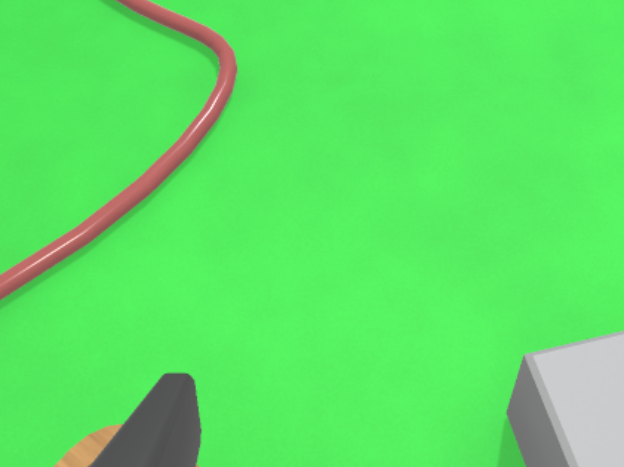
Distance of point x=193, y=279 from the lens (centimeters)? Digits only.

21.0

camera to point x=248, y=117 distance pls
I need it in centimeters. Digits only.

24.3

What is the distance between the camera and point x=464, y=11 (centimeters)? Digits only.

26.5

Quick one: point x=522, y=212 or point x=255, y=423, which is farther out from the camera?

point x=522, y=212

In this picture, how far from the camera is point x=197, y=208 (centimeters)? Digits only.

22.3

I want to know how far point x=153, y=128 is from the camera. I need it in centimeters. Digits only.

24.3

